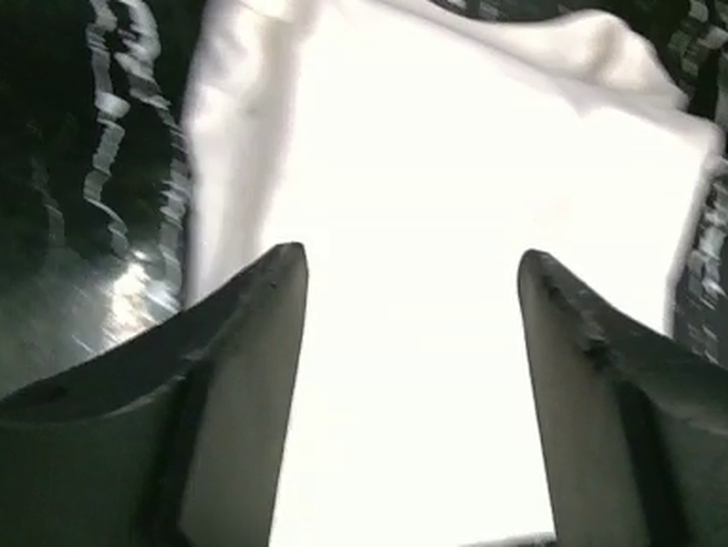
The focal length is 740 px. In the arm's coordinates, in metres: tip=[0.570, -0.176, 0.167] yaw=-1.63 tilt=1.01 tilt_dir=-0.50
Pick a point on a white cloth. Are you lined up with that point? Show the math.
White cloth: at (388, 131)
Where the gripper would land if lowered straight down: (204, 229)
Gap right in the image ≈ 0.058 m
Gap up in the image ≈ 0.035 m
Image right, in the arm's axes = (cos(yaw), sin(yaw)) = (cos(-1.63), sin(-1.63)) = (-0.059, -0.998)
Image up, in the arm's axes = (-sin(yaw), cos(yaw)) = (0.998, -0.059)
Move = gap right · image right + gap up · image up = 0.058 · (-0.059, -0.998) + 0.035 · (0.998, -0.059) = (0.032, -0.060) m
Goal = tip + move = (0.570, -0.176) + (0.032, -0.060) = (0.602, -0.236) m
Distance to move = √(0.032² + (-0.060)²) = 0.068 m
Lined up (within 0.02 m)? 0.068 ≥ 0.02, so no
